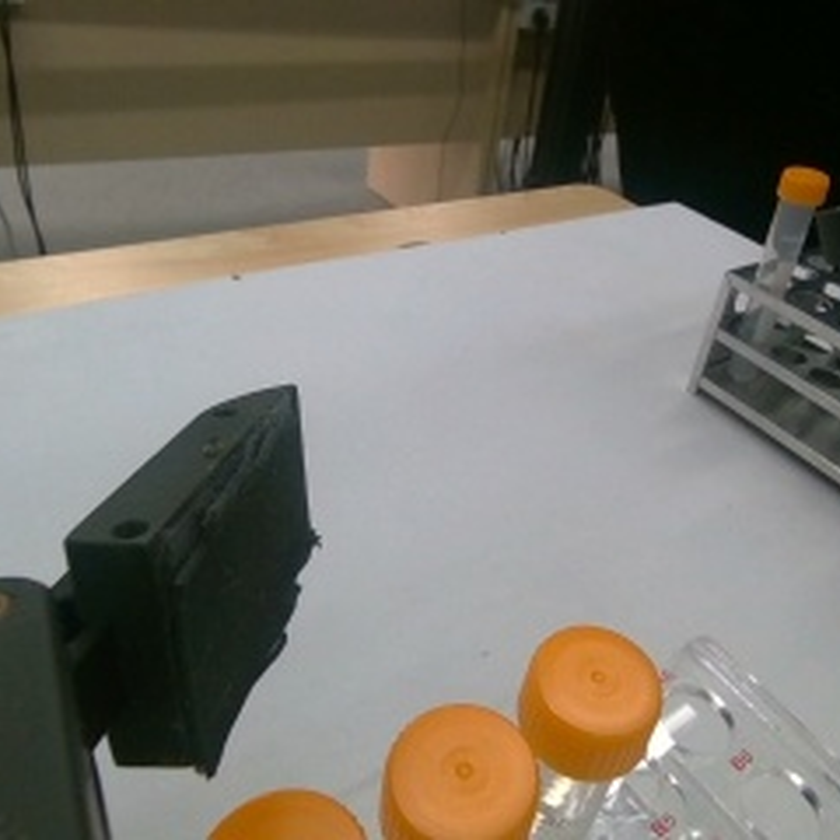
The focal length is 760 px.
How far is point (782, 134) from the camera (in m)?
1.25
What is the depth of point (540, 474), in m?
0.34
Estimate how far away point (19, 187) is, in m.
1.41
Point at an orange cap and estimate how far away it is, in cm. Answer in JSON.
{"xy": [589, 694], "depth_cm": 11.2}
